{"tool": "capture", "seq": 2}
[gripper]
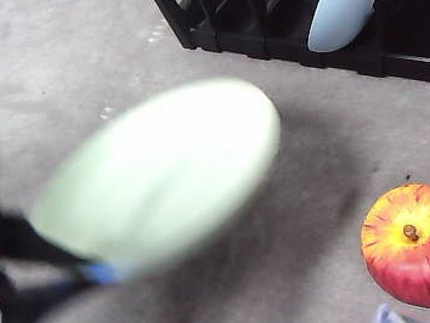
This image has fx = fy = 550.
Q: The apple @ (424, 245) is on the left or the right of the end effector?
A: My answer: right.
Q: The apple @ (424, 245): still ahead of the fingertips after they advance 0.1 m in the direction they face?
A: Yes
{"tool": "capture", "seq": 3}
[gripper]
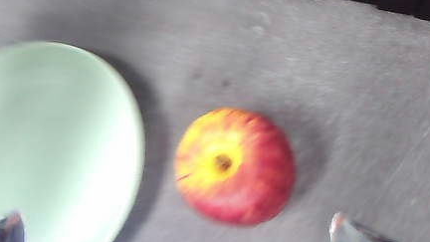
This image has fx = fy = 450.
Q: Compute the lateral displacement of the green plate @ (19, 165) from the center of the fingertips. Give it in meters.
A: Probably 0.129 m left.
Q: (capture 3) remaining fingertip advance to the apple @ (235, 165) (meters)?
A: 0.112 m in the pointing direction.
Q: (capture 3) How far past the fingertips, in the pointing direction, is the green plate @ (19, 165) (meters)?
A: The green plate @ (19, 165) is 0.214 m ahead.
